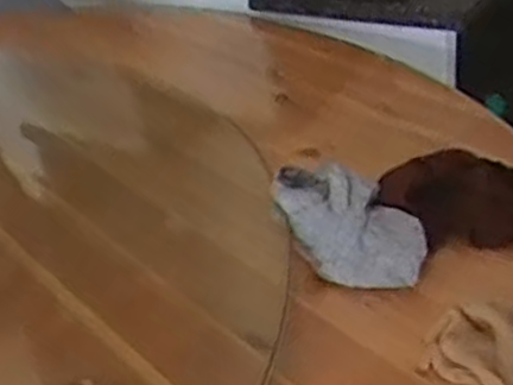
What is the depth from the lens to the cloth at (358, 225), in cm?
67.9
